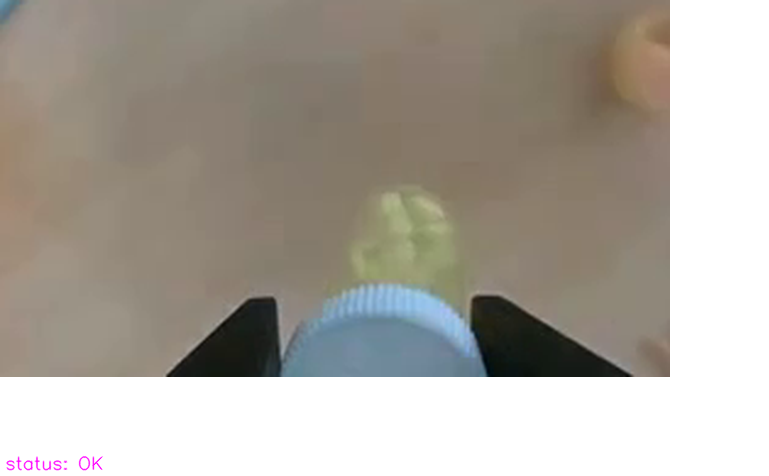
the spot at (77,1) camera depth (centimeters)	18
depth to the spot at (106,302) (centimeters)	19
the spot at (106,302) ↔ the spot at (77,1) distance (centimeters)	7
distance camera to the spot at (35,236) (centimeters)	19
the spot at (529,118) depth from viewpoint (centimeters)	18
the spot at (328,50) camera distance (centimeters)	18
